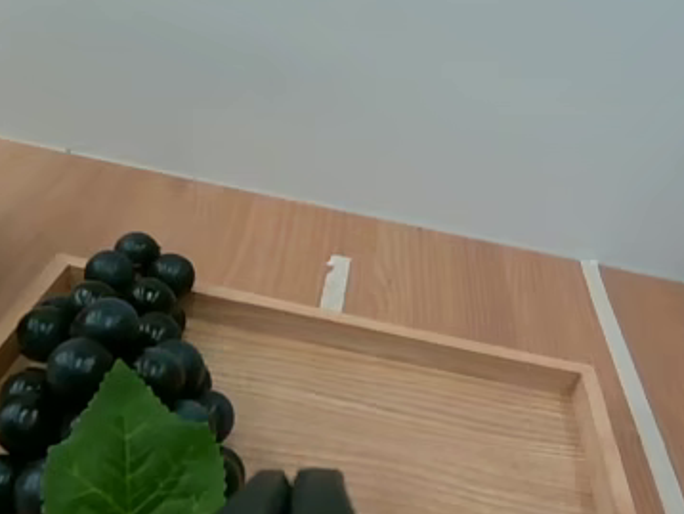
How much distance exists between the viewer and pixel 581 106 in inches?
17.50

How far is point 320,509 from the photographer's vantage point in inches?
3.95

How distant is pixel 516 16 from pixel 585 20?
39 mm

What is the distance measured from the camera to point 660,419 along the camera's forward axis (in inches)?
14.31

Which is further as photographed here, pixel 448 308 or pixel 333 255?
pixel 333 255

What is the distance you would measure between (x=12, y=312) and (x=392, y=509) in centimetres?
17.6

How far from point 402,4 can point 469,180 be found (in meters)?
0.117

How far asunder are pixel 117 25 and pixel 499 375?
0.989 ft

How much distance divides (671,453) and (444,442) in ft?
0.393

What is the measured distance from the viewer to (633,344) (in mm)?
417

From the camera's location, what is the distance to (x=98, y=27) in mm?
454

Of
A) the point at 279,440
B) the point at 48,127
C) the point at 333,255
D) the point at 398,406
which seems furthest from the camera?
the point at 48,127

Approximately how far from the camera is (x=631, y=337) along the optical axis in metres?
0.425

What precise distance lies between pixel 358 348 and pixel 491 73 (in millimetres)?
194

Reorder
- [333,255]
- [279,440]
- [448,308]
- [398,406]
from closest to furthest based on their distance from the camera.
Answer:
[279,440] → [398,406] → [448,308] → [333,255]

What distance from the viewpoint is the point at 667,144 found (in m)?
0.450

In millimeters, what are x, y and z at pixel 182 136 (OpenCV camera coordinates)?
(-101, -76, 484)

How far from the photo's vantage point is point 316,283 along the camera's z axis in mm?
416

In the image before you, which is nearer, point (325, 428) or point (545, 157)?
point (325, 428)

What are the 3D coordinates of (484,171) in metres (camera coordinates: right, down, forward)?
(0.091, -0.054, 0.472)

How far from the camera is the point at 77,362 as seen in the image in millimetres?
235

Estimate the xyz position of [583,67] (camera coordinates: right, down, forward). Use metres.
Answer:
(0.142, -0.111, 0.433)

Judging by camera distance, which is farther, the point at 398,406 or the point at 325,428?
the point at 398,406
